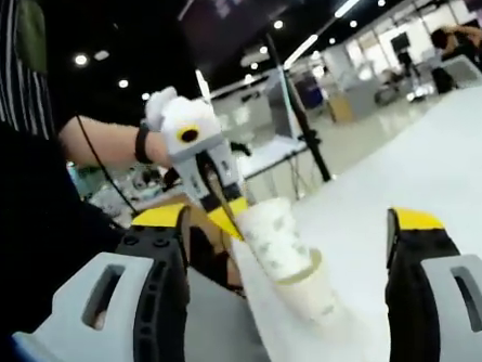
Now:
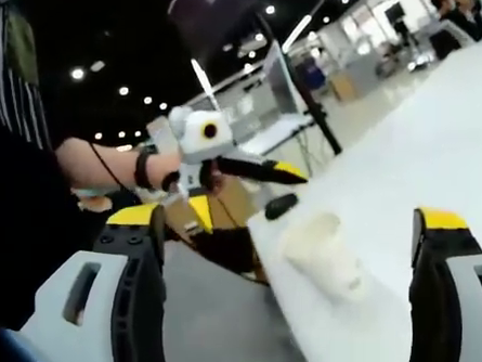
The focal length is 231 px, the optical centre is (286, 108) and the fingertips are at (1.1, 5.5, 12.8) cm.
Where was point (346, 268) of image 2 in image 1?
[319, 295]
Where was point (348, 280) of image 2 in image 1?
[321, 306]
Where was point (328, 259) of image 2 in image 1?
[304, 285]
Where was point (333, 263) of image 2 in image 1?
[307, 290]
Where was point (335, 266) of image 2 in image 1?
[309, 292]
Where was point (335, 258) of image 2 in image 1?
[310, 285]
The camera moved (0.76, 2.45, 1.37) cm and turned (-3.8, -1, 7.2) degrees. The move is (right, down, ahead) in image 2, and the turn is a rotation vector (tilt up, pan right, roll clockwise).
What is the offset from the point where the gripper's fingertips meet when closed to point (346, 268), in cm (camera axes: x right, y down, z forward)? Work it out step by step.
Match in image 1: (319, 295)
Lens distortion: too large to triangulate
Depth: about 18.6 cm
Right of the camera: about 6.1 cm
Down from the camera: about 16.2 cm
From the fingertips = (right, down, depth) - fingertips = (6.1, 16.2, 18.6) - (1.1, 5.5, 12.8) = (5.0, 10.7, 5.8) cm
Between the fingers? no
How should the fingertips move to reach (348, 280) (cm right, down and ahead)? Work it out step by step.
Match in image 1: (321, 306)
Lens distortion: too large to triangulate
Depth: about 18.6 cm
Right of the camera: about 6.5 cm
Down from the camera: about 18.0 cm
From the fingertips = (right, down, depth) - fingertips = (6.5, 18.0, 18.6) - (1.1, 5.5, 12.8) = (5.4, 12.5, 5.8) cm
Between the fingers? no
